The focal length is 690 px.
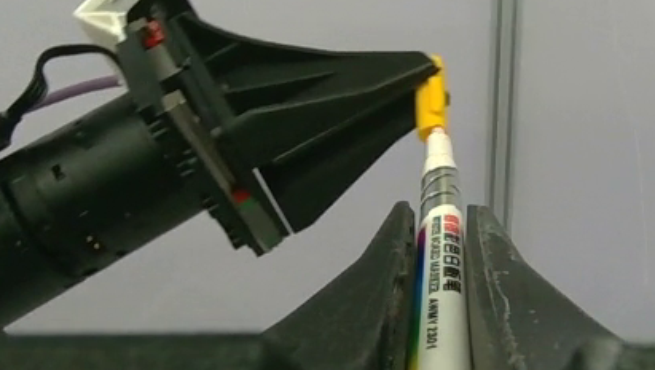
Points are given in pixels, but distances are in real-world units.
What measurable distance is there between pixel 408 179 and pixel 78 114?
38.8 centimetres

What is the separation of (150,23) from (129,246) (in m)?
0.096

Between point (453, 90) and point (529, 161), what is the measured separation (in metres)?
0.147

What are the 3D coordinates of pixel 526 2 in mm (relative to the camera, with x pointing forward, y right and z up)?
(878, 265, 244)

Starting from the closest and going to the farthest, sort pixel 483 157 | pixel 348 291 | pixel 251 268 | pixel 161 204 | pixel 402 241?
1. pixel 348 291
2. pixel 402 241
3. pixel 161 204
4. pixel 251 268
5. pixel 483 157

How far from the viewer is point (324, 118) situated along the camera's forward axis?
255mm

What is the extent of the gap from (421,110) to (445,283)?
0.466 feet

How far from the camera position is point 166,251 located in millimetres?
717

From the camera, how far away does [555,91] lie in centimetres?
86.1

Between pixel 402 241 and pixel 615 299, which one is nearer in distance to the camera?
pixel 402 241

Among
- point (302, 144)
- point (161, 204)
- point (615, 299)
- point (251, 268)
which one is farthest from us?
point (615, 299)

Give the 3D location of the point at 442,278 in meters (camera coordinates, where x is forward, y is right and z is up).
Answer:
(0.120, 0.020, -0.016)

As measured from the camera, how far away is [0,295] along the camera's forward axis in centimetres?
27.6

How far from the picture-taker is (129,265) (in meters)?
0.699

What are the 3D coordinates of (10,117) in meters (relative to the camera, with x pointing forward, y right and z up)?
(0.284, -0.119, 0.027)

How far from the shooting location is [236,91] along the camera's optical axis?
26.4cm

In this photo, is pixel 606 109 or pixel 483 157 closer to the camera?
pixel 606 109

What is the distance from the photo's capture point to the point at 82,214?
0.271m

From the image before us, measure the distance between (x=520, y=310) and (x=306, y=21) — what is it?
0.739m

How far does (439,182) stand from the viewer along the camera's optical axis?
165 mm

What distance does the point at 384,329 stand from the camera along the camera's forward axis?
0.278ft

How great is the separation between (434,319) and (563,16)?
0.814m
